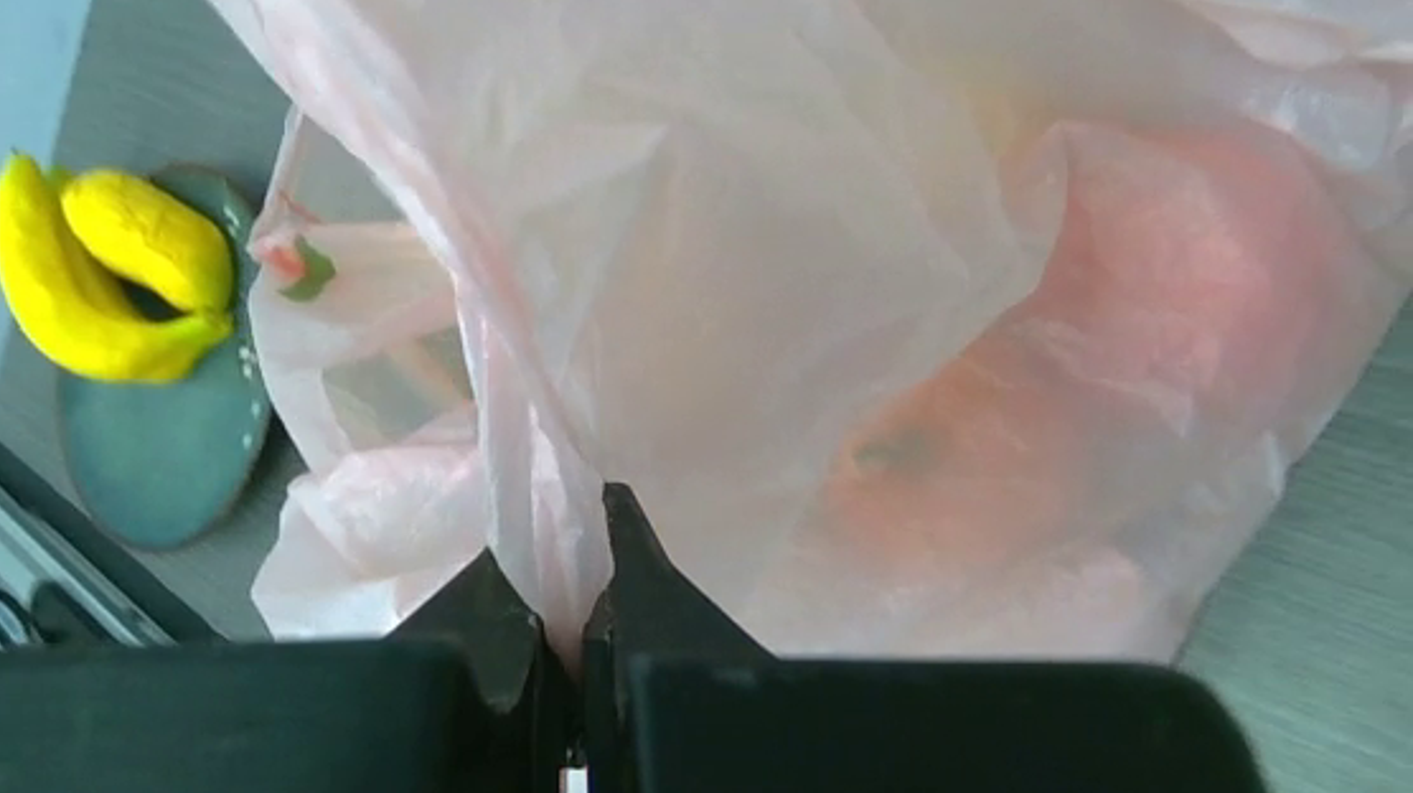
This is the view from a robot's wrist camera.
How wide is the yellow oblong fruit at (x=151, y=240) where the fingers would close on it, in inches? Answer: 1.9
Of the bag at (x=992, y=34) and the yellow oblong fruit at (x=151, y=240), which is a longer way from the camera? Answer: yellow oblong fruit
